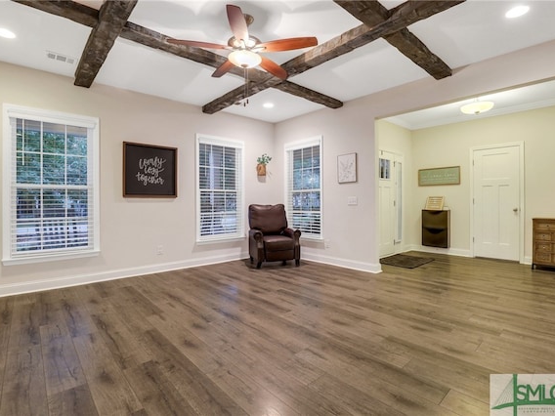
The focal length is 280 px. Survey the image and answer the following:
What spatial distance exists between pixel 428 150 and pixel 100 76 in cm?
624

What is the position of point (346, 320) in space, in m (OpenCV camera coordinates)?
(0.64, 1.05, 2.60)

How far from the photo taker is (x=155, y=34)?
2.69m

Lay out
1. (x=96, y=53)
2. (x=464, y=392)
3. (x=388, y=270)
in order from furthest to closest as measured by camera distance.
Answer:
(x=388, y=270) > (x=96, y=53) > (x=464, y=392)

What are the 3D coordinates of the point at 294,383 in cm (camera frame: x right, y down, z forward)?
(10, 108, 171)

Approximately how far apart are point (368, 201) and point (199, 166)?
296 cm

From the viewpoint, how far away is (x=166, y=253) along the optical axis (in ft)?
15.0

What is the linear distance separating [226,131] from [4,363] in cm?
432

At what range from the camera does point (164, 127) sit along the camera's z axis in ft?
15.0

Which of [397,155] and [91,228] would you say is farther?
[397,155]

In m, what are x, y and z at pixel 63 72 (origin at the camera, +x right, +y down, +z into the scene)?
(-2.79, -1.76, 3.64)

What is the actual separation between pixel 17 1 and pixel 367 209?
4461 mm

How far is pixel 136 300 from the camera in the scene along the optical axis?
10.4ft

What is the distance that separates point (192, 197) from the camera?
16.0ft

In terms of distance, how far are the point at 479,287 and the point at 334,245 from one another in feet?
6.97

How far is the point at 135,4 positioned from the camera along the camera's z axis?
221cm

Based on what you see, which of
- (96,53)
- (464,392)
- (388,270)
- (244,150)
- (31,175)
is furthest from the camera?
(244,150)

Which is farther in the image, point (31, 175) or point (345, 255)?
point (345, 255)

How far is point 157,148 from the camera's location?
446cm

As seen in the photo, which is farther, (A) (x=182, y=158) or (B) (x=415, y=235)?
(B) (x=415, y=235)

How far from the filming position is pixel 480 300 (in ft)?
10.2

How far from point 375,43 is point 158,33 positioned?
2205 mm

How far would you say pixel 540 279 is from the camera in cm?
392
